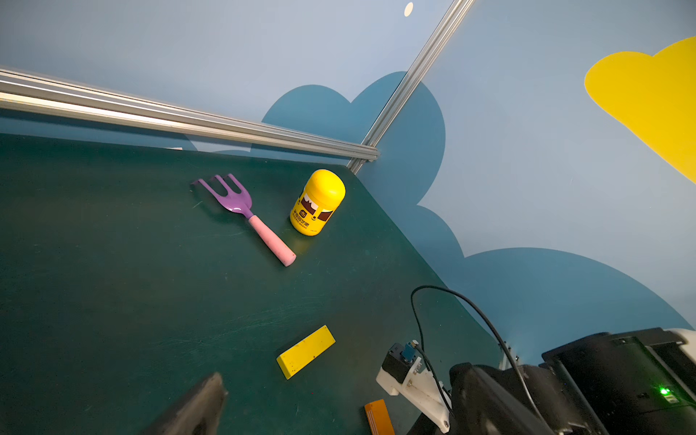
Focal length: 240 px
- gripper move toward the orange block at (375, 410): 4 cm right, then 26 cm down, then 13 cm forward
- lateral move to align with the yellow block at (305, 351): 5 cm left
- claw tip to the pink handle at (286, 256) distance: 32 cm
